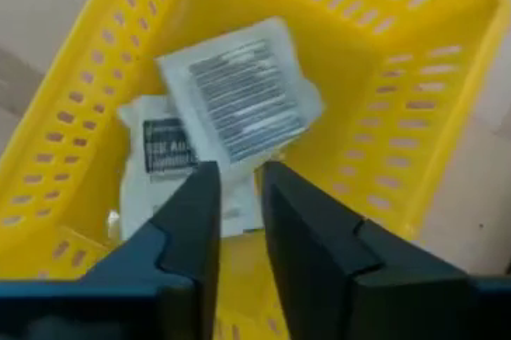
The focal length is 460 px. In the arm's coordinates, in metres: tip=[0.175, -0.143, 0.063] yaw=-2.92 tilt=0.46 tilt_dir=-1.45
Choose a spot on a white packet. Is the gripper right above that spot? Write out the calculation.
White packet: at (247, 101)
Going straight down, the gripper lands at: (228, 175)
Offset right in the image ≈ 0.007 m
Offset up in the image ≈ 0.027 m
Image right, in the arm's axes = (cos(yaw), sin(yaw)) = (cos(-2.92), sin(-2.92)) = (-0.976, -0.220)
Image up, in the arm's axes = (-sin(yaw), cos(yaw)) = (0.220, -0.976)
Move = offset right · image right + offset up · image up = 0.007 · (-0.976, -0.220) + 0.027 · (0.220, -0.976) = (-0.001, -0.028) m
Target = tip + move = (0.175, -0.143) + (-0.001, -0.028) = (0.174, -0.171) m
Distance to move = √((-0.001)² + (-0.028)²) = 0.028 m
Lined up (within 0.02 m)? 0.028 ≥ 0.02, so no
